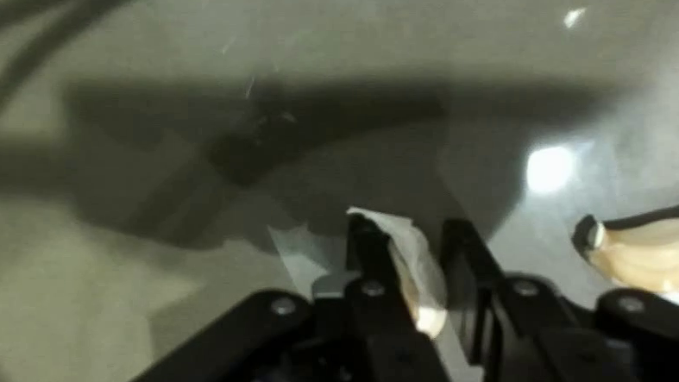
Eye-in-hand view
Q: distance between point <647, 278> and the garlic clove at <420, 286> (cm)?
6.3
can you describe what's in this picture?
a black gripper is at a garlic clove with loose white skin on a shiny greyish surface, with another clove off to the right and dark shadows across the surface.
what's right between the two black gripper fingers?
a garlic clove with pale papery skin is between the fingers.
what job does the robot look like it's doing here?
picking up or peeling garlic
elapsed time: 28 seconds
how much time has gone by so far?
28 seconds have gone by.
What's the range from the camera to the garlic clove at <420, 286> (cm)?
15.9
